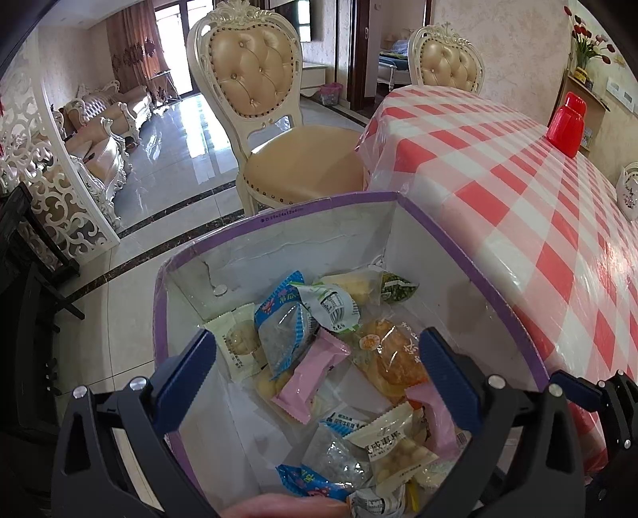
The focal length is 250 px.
[INFO] estimated depth of the spot at (202,117): 8.3 ft
[INFO] Euclidean distance the spot at (116,177) to the spot at (440,407): 7.2 ft
[INFO] farther one between the spot at (317,122) and the spot at (463,364): the spot at (317,122)
[INFO] depth at the spot at (116,177): 4.4 ft
[INFO] the spot at (252,74) depth from viewpoint: 2.1 ft
[INFO] the spot at (440,407) depth from viewpoint: 0.5 ft
[INFO] the spot at (209,129) camera distance: 7.3 ft
[INFO] Euclidean the spot at (463,364)–the spot at (317,122): 8.2 ft
